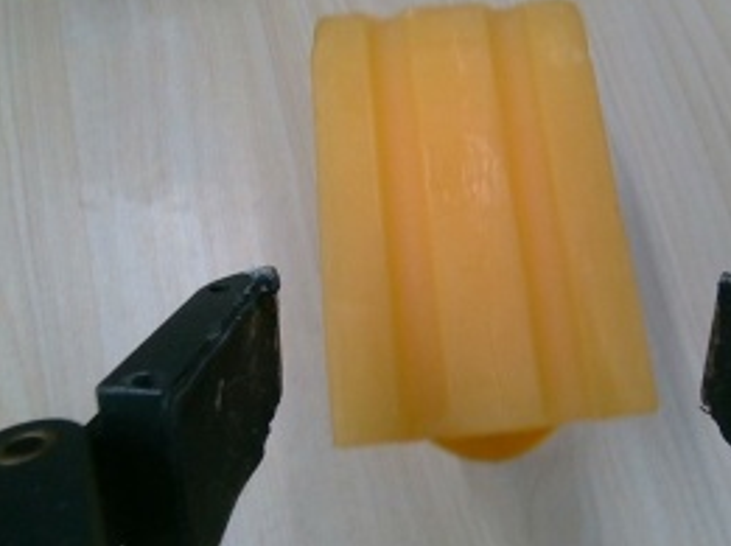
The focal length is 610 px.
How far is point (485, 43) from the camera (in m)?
0.154
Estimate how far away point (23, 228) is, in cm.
23.3
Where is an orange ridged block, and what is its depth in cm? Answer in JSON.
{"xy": [488, 348], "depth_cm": 13.3}
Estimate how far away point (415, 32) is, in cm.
15.7
